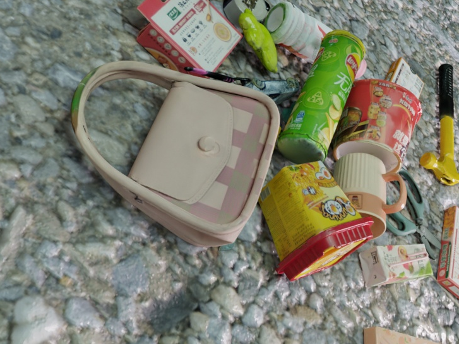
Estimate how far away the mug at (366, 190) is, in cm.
84.6
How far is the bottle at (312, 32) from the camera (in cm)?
96.2
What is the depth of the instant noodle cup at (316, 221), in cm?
75.8
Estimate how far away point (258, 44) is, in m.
0.849
